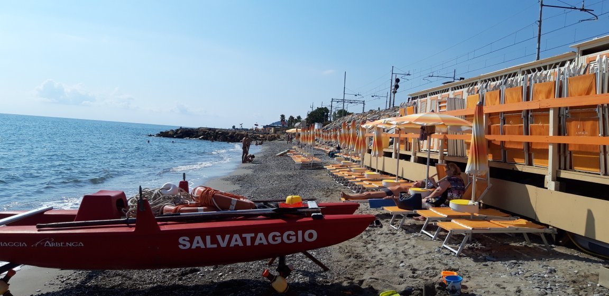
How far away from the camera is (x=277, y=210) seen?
4043mm

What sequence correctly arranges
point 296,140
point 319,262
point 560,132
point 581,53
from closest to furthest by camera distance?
point 319,262 → point 560,132 → point 581,53 → point 296,140

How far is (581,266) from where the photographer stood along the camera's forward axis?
4309mm

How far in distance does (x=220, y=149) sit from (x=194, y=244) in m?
44.6

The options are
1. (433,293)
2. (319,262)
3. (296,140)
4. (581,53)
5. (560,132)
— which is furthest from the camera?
(296,140)

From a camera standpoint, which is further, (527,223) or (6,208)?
(6,208)

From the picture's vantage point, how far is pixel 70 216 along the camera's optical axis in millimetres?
4539

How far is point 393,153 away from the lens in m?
12.4

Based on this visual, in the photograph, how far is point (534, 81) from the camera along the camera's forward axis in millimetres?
5867

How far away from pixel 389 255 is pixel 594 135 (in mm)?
3025

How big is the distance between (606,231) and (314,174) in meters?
13.2

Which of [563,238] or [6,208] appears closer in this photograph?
[563,238]

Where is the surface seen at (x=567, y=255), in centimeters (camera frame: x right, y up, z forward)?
(331, -135, 473)

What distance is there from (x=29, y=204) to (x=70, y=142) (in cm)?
4381

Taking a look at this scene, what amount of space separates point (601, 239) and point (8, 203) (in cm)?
1428

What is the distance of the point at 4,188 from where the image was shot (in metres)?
14.4

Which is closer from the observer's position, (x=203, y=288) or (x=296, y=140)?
(x=203, y=288)

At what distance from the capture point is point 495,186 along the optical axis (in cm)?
633

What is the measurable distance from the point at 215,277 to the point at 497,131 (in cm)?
525

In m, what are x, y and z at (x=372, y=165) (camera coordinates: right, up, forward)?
(2.50, -0.63, 13.84)

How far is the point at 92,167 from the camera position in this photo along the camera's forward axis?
896 inches

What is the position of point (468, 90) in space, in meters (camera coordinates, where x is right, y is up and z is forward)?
(3.64, 1.29, 8.36)

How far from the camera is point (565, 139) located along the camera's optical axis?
499 cm
